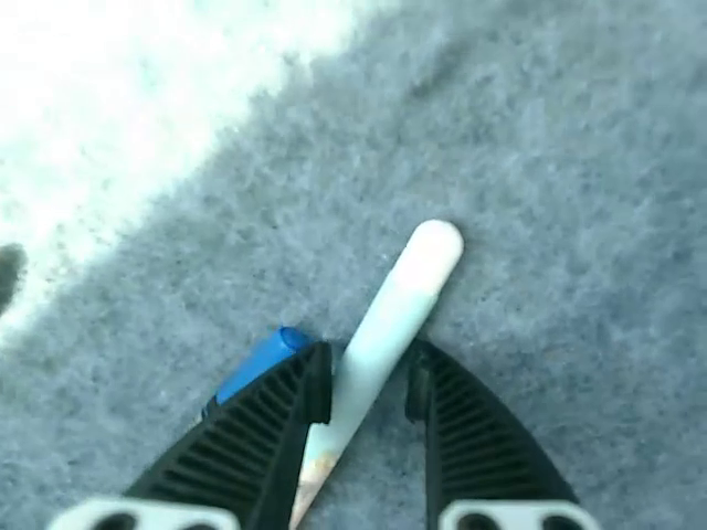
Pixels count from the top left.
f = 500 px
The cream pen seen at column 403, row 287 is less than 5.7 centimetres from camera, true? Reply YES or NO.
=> NO.
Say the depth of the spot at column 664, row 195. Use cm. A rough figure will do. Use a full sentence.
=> The estimated depth of the spot at column 664, row 195 from the camera is 11 centimetres.
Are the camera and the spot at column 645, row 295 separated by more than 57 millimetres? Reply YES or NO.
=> YES.
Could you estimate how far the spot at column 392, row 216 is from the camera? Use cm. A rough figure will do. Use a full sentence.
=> From the lens, the spot at column 392, row 216 is about 11 centimetres away.
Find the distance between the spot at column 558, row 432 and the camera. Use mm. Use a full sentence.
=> The distance between the lens and the spot at column 558, row 432 is 133 millimetres.
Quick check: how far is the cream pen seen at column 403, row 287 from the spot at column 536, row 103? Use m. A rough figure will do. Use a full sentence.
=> Taking depth into account, the cream pen seen at column 403, row 287 and the spot at column 536, row 103 are 0.05 metres apart.
